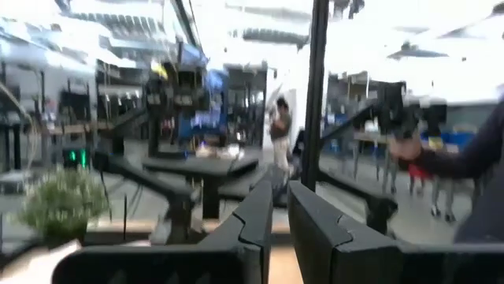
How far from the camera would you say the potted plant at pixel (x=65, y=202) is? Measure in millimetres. 557
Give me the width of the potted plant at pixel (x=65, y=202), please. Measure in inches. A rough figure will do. 6
